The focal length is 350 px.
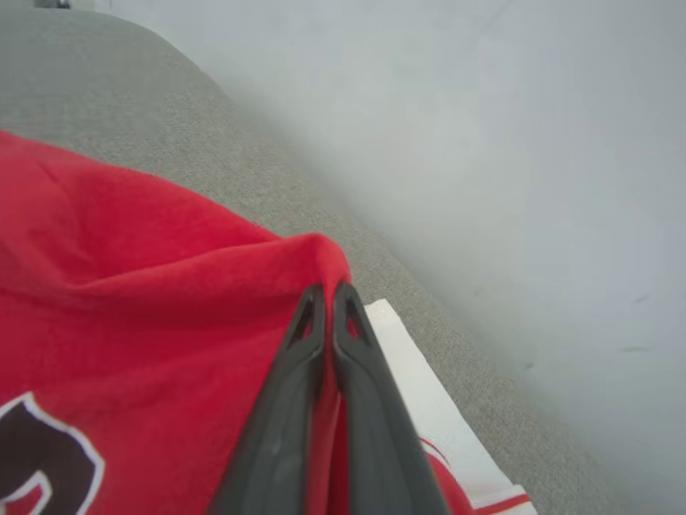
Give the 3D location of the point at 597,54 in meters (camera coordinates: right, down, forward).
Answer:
(0.156, -0.125, 0.219)

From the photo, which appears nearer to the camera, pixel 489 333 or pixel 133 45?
pixel 133 45

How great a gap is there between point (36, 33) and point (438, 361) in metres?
0.296

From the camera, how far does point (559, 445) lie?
0.535ft

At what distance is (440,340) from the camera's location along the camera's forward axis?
0.177 m

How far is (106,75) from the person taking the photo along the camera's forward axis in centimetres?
20.6

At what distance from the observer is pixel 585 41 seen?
22.3cm

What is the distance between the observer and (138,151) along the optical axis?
17.6 cm

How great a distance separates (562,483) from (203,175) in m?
0.226

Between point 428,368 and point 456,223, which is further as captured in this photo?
point 456,223

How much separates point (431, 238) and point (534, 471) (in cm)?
21.7

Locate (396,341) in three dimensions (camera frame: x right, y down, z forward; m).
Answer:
(0.025, 0.040, 0.164)

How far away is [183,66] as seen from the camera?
0.250m

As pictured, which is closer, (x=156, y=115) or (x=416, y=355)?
(x=416, y=355)

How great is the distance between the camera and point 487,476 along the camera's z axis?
13.4 centimetres

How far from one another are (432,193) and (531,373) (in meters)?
0.185

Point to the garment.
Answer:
(98,285)

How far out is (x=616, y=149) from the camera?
222 mm

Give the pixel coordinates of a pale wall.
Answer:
[563, 179]
